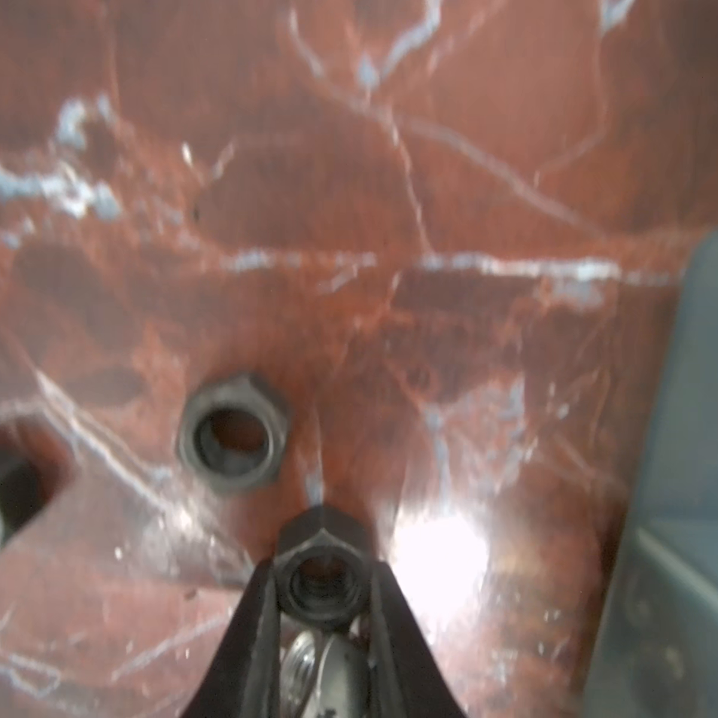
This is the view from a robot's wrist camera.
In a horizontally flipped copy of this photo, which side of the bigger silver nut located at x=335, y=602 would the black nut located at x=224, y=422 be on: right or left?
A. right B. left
A
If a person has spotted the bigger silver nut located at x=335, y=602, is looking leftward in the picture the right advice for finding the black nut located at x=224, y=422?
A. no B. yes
B
